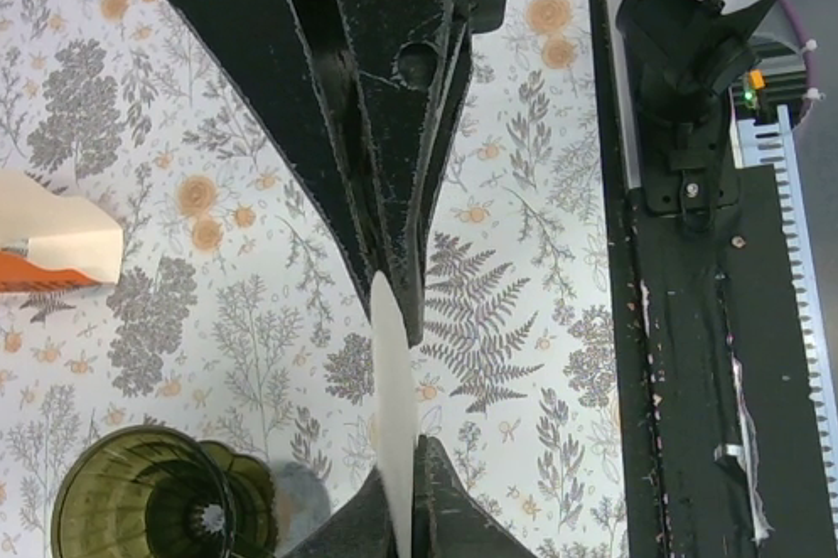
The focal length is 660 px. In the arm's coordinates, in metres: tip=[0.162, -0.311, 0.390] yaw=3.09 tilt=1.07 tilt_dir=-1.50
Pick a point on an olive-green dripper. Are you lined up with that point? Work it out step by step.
Olive-green dripper: at (154, 496)
Going straight down, the gripper lands at: (522, 486)
Gap right in the image ≈ -0.207 m
Gap up in the image ≈ -0.009 m
Image right, in the arm's axes = (cos(yaw), sin(yaw)) = (cos(3.09), sin(3.09)) = (-0.999, 0.052)
Image up, in the arm's axes = (-sin(yaw), cos(yaw)) = (-0.052, -0.999)
Move = gap right · image right + gap up · image up = -0.207 · (-0.999, 0.052) + (-0.009) · (-0.052, -0.999) = (0.207, -0.002) m
Target = tip + move = (0.162, -0.311) + (0.207, -0.002) = (0.369, -0.313) m
Distance to move = √(0.207² + (-0.002)²) = 0.207 m
Lined up (within 0.02 m)? 0.207 ≥ 0.02, so no
